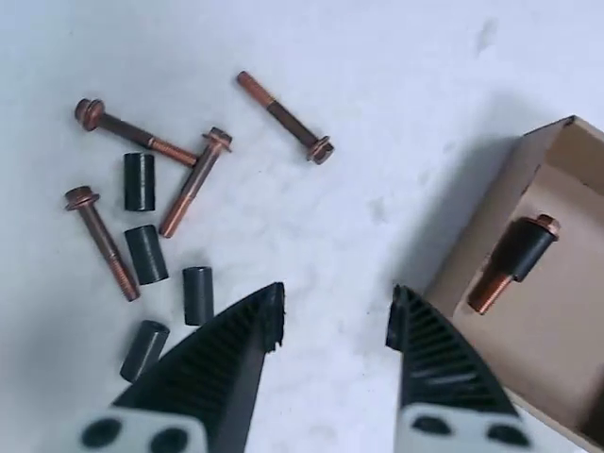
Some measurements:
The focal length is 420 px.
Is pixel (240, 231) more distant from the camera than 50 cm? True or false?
false
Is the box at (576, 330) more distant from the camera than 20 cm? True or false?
true
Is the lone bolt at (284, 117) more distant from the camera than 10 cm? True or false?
true
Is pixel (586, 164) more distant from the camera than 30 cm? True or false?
false
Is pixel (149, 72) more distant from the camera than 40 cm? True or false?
false
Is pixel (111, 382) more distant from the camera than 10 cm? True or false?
true
